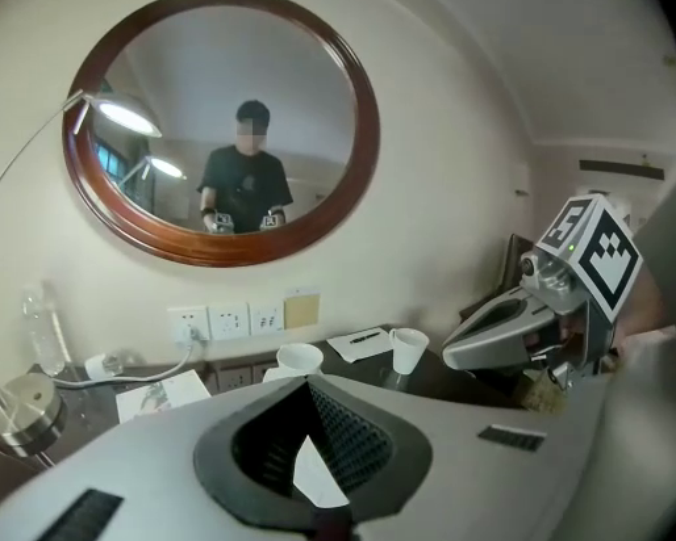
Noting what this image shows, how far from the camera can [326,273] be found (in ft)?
1.797

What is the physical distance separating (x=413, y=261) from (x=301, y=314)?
0.475 metres

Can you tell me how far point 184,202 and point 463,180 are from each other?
1.139 m

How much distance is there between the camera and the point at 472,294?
1.208m

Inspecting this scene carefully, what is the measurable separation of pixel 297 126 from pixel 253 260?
1.122 ft

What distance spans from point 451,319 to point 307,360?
3.371ft

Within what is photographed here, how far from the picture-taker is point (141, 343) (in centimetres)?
30.4

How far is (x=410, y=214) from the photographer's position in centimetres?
69.4

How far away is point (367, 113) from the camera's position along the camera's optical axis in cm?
50.4

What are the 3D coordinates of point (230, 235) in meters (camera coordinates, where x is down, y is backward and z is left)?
(-0.075, -0.373, 0.223)

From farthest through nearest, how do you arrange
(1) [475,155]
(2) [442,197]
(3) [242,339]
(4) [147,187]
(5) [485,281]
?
(5) [485,281]
(1) [475,155]
(2) [442,197]
(3) [242,339]
(4) [147,187]

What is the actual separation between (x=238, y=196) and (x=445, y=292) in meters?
0.988

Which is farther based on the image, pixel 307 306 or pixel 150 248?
pixel 307 306

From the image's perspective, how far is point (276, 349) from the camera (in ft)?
1.651

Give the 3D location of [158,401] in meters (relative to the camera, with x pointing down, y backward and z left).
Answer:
(0.240, -0.226, 0.312)

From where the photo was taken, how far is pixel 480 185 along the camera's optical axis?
39.89 inches

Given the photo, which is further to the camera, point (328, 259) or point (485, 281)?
point (485, 281)

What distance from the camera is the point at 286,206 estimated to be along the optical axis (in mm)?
434

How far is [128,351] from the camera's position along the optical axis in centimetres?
28.5

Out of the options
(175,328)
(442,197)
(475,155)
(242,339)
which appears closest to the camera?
(175,328)

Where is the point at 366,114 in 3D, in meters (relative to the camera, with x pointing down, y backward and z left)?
(-0.459, -0.503, -0.097)

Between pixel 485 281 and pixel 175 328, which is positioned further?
pixel 485 281

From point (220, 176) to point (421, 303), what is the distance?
2.830 ft
